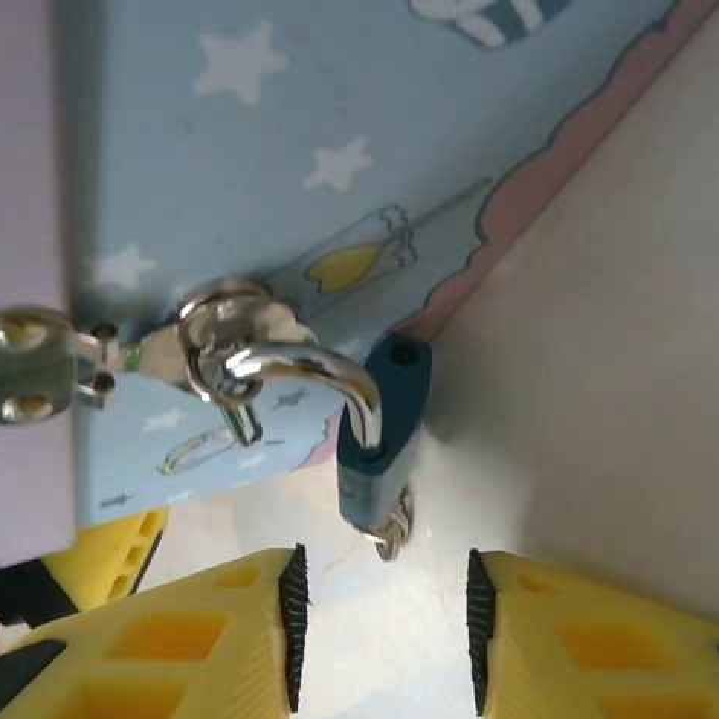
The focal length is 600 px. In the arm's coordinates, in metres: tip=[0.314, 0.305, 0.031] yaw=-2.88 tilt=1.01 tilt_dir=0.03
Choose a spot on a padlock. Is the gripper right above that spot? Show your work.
Padlock: pixel (380, 435)
Spot straight below the gripper: (487, 543)
Error right in the image ≈ -0.002 m
Error up in the image ≈ 0.023 m
Image right, in the arm's axes = (cos(yaw), sin(yaw)) = (cos(-2.88), sin(-2.88)) = (-0.966, -0.259)
Image up, in the arm's axes = (-sin(yaw), cos(yaw)) = (0.259, -0.966)
Move = error right · image right + error up · image up = -0.002 · (-0.966, -0.259) + 0.023 · (0.259, -0.966) = (0.008, -0.022) m
New position = tip + move = (0.314, 0.305) + (0.008, -0.022) = (0.322, 0.283) m
Length of the move = √(0.008² + (-0.022)²) = 0.023 m
Lined up (within 0.02 m)? 0.023 ≥ 0.02, so no
